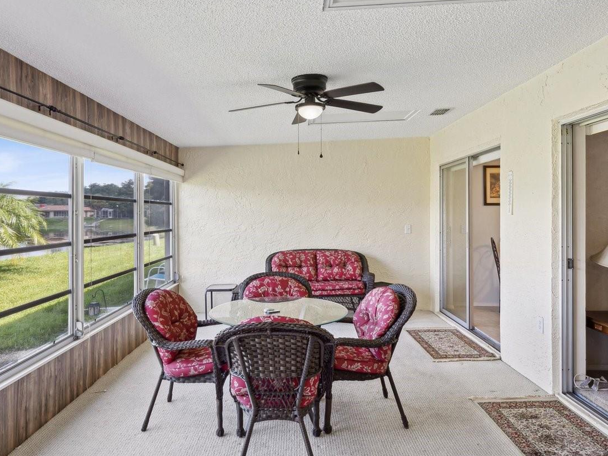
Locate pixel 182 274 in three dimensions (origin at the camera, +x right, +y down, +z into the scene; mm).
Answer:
(-1843, 691, 5944)

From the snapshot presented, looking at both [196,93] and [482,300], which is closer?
[196,93]

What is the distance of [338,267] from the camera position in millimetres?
5683

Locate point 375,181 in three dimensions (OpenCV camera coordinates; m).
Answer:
(1.06, -0.70, 5.86)

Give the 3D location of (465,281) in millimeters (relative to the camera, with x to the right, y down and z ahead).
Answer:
(2026, 655, 5119)

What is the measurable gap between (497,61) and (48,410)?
3981mm

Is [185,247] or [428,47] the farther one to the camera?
[185,247]

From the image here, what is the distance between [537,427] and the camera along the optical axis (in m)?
2.70

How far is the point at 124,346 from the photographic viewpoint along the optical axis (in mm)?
4018

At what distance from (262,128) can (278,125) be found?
0.25 meters

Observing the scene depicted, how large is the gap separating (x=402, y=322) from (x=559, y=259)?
1.34 metres

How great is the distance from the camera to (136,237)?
4.54 m

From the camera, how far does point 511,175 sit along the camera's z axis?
357cm

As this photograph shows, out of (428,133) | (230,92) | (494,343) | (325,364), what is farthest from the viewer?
(428,133)

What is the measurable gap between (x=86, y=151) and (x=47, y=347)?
5.09 feet

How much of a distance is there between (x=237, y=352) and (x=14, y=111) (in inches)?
77.3

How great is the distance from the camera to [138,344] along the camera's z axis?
14.4ft

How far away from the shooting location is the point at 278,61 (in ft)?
8.57

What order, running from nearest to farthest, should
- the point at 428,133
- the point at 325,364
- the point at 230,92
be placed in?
the point at 325,364
the point at 230,92
the point at 428,133

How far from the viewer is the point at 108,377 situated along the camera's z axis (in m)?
3.53

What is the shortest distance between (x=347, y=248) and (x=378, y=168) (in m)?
1.28

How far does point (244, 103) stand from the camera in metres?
3.61

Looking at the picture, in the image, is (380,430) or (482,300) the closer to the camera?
(380,430)
